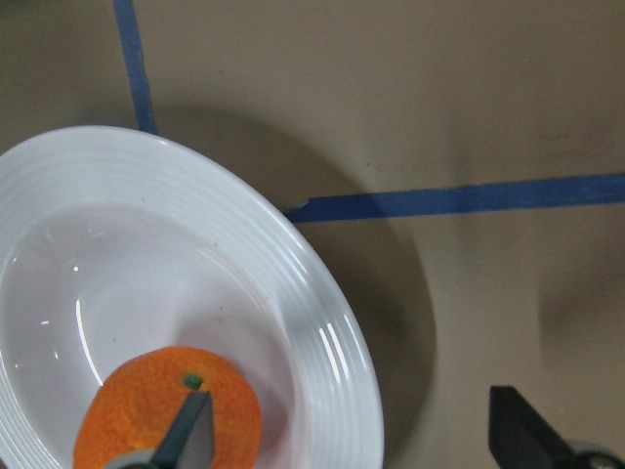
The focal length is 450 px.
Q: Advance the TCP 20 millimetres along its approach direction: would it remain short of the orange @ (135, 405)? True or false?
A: False
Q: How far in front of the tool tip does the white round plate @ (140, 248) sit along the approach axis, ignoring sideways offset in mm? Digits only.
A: 45
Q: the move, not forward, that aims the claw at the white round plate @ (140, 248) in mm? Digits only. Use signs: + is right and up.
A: [-89, 49]
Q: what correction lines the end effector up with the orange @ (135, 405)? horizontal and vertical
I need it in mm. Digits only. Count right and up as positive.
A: [-79, -5]
